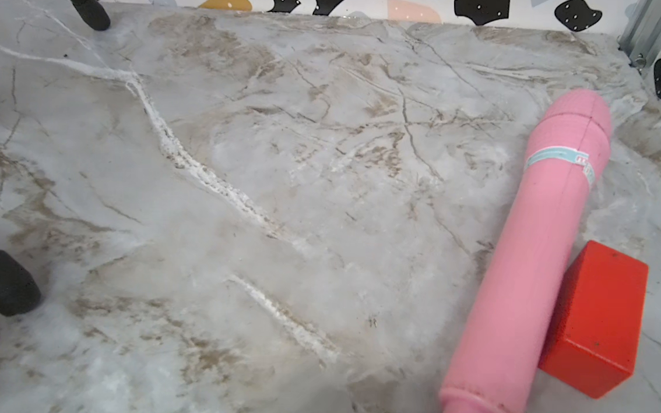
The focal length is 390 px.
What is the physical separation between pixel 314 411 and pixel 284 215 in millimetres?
106

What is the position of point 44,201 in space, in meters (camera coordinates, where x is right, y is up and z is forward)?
(-0.159, 0.001, 0.244)

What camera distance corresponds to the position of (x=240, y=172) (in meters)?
0.256

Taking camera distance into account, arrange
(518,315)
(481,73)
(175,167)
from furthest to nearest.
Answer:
1. (481,73)
2. (175,167)
3. (518,315)

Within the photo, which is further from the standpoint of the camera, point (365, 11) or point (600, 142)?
point (365, 11)

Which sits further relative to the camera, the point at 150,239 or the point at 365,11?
the point at 365,11

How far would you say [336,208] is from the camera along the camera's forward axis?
23.3 centimetres

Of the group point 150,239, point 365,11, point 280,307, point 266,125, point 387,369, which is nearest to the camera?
point 387,369

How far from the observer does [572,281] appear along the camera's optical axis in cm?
16.6

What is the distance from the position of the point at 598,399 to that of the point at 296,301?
0.476 feet

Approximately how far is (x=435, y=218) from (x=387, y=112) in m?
0.100

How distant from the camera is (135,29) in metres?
0.377

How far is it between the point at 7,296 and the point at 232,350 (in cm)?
10.1

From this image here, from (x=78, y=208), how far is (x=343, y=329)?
165 millimetres

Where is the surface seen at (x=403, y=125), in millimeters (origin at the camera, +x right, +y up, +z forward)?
(54, 53, 284)

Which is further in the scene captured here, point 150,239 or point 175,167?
point 175,167

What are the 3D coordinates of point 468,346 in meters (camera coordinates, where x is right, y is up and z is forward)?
(0.055, -0.052, 0.146)

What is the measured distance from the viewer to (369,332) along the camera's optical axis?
181 millimetres

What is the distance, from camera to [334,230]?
0.223 m

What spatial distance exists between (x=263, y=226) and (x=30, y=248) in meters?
0.118

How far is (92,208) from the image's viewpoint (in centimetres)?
23.9

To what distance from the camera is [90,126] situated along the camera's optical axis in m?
0.288

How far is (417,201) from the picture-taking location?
0.235m
